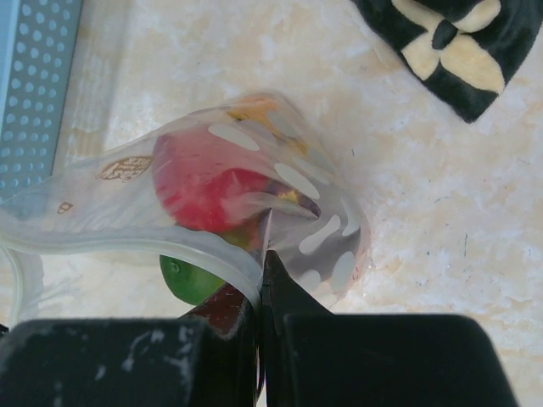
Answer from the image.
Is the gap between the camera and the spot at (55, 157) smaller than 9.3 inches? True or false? False
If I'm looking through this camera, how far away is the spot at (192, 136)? Approx. 7.3 inches
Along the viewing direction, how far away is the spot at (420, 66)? Approx. 12.1 inches
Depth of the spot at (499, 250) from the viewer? Approx. 13.5 inches
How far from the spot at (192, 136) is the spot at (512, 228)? Approx. 13.2 inches
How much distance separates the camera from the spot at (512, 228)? Approx. 13.4 inches
